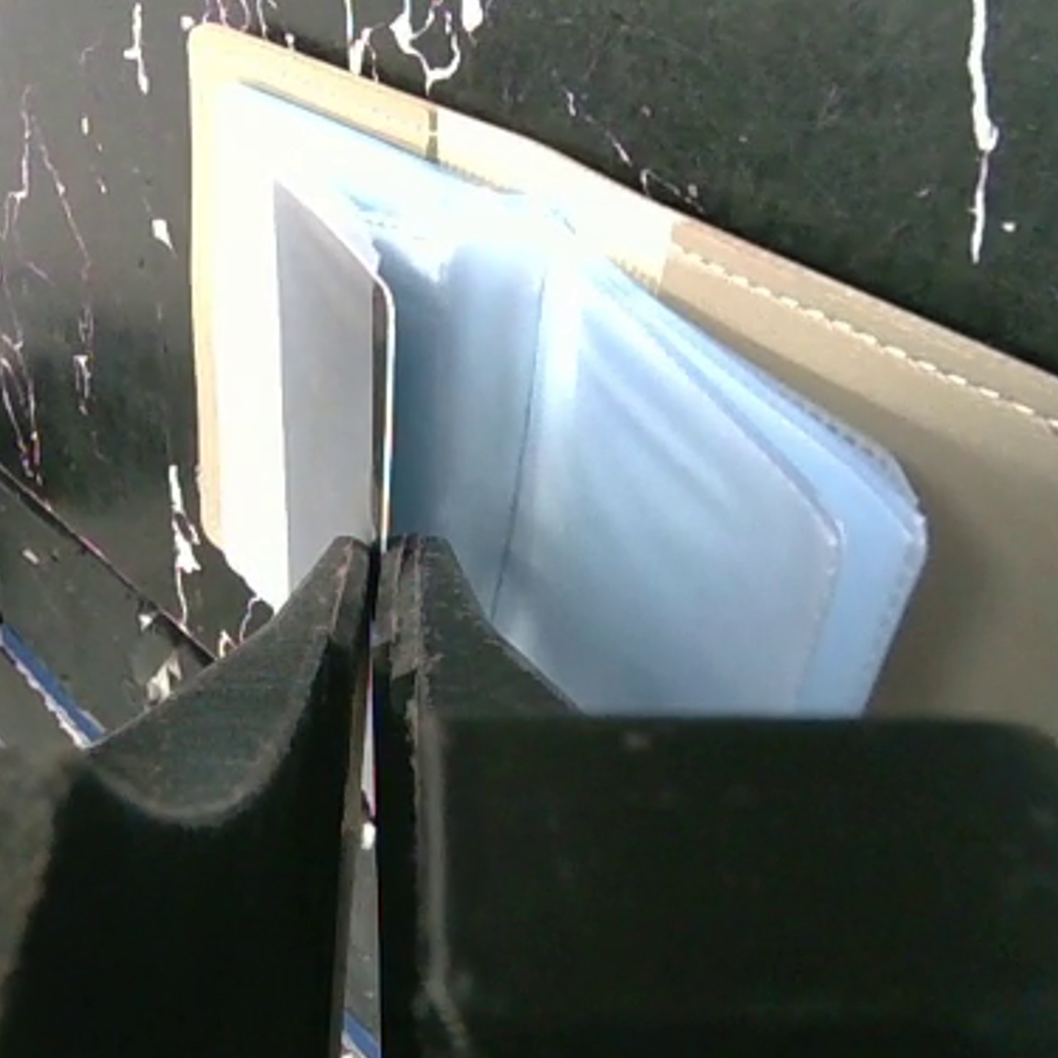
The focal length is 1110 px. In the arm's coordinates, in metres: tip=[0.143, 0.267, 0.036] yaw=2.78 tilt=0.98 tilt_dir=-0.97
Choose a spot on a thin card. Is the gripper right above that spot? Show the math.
Thin card: at (328, 365)
Spot straight below the gripper: (504, 508)
Error right in the image ≈ -0.021 m
Error up in the image ≈ 0.020 m
Image right, in the arm's axes = (cos(yaw), sin(yaw)) = (cos(2.78), sin(2.78)) = (-0.935, 0.354)
Image up, in the arm's axes = (-sin(yaw), cos(yaw)) = (-0.354, -0.935)
Move = error right · image right + error up · image up = -0.021 · (-0.935, 0.354) + 0.020 · (-0.354, -0.935) = (0.013, -0.026) m
Target = tip + move = (0.143, 0.267) + (0.013, -0.026) = (0.156, 0.241) m
Distance to move = √(0.013² + (-0.026)²) = 0.029 m
Lined up (within 0.02 m)? 0.029 ≥ 0.02, so no
